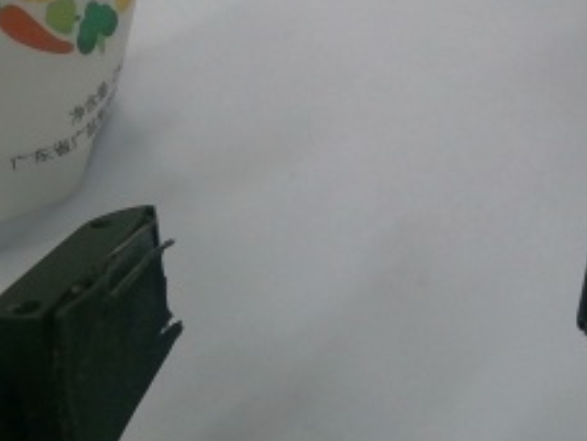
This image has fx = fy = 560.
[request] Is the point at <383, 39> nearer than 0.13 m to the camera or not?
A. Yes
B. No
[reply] B. No
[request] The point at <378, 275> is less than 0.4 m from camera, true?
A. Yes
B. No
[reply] A. Yes
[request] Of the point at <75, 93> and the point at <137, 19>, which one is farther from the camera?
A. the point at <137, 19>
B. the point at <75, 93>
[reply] A. the point at <137, 19>
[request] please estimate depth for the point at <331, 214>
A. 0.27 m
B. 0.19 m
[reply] B. 0.19 m
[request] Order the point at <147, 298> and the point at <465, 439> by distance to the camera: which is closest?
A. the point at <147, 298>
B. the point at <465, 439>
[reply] A. the point at <147, 298>
